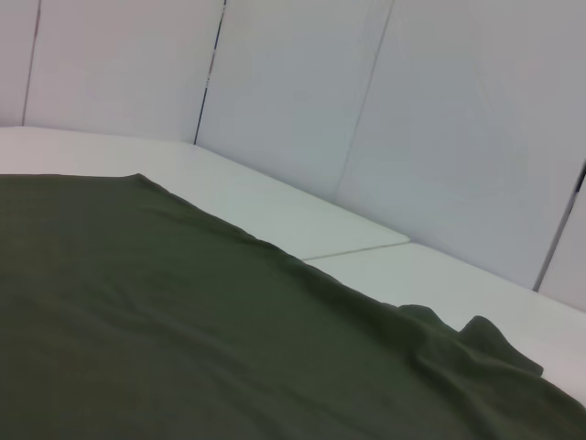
In camera coordinates, the point at column 26, row 333 has a depth of 37.2 cm.
As the crow flies, the point at column 383, row 156 to the point at column 26, row 333 is 71.9 cm.
The distance separating the point at column 317, row 38 and the point at column 338, row 69 is roughly 7.4 cm.
From the viewpoint of this photo, the point at column 383, row 156 is 97.6 cm away.
In this image, the depth of the point at column 317, row 38 is roughly 103.5 cm.
